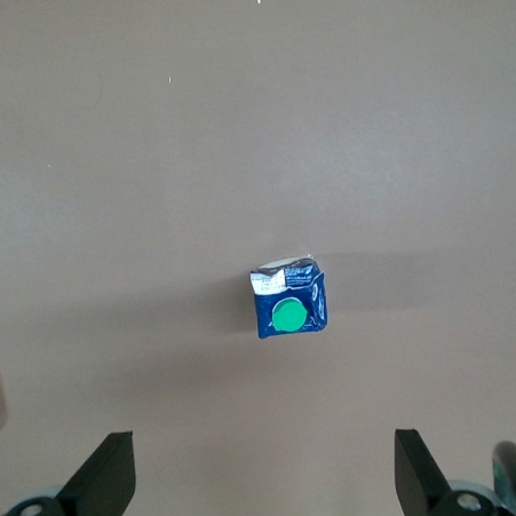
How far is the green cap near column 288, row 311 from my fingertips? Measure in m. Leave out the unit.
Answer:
0.264
